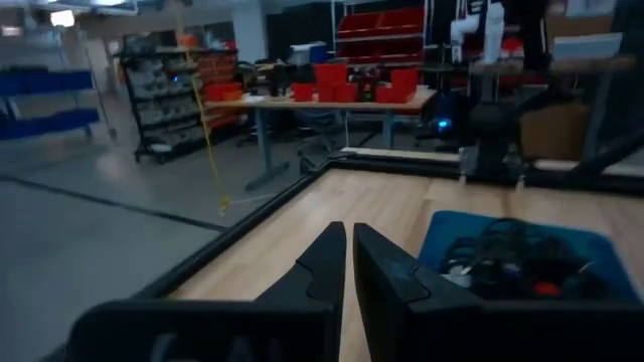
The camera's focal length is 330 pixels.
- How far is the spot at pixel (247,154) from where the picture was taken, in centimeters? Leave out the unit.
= 397.4
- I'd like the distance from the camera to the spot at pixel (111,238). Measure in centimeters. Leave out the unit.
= 220.1
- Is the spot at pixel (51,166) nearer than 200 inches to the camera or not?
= yep
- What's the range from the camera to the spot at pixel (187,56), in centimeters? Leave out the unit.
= 350.8
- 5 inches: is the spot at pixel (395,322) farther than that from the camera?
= nope
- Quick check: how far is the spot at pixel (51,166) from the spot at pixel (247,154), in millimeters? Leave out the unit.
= 2342
